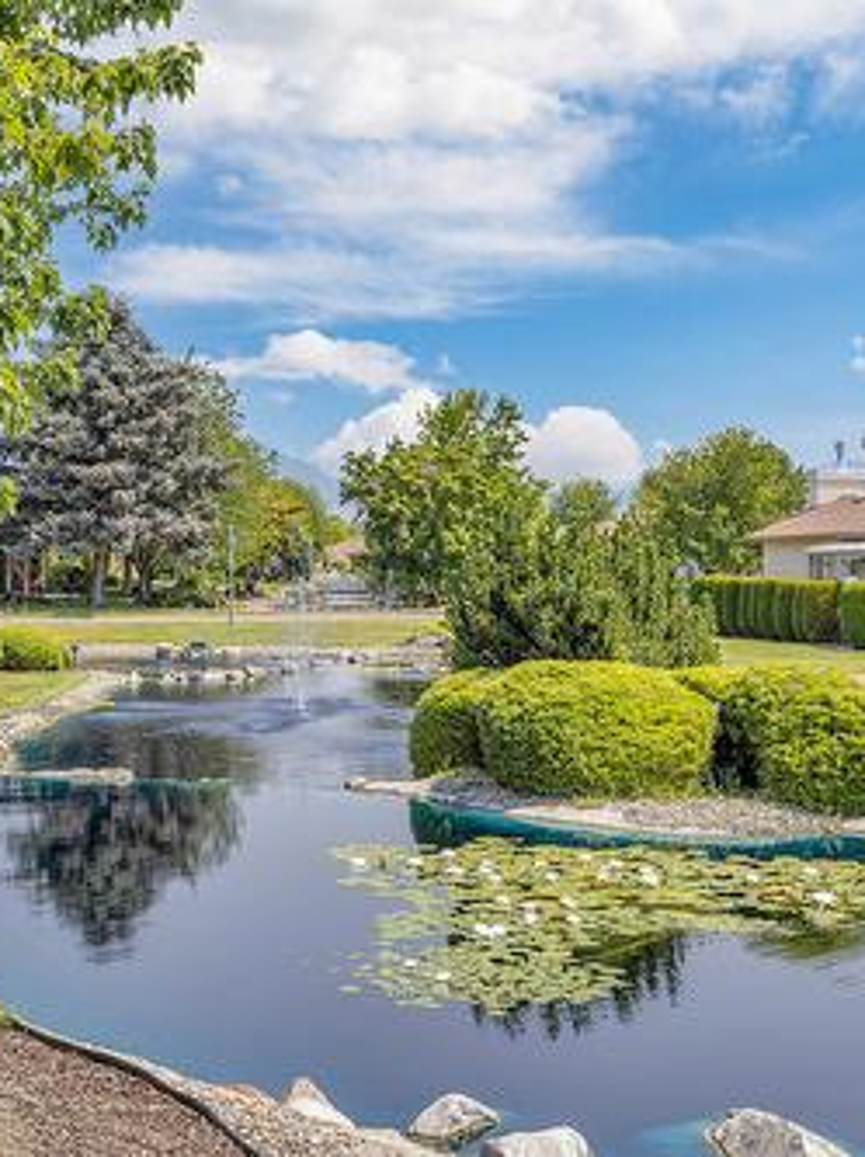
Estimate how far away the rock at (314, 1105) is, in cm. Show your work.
Endpoints: (297, 1077), (347, 1128)
Real size ~ 34.1 cm
Size in the image = sqrt((347 - 297)**2 + (1128 - 1077)**2) = 71 px
Focal length ~ 1340 px
Depth = focal length * real size / size in the image = 1340 * 34.1 / 71 = 643.6 cm
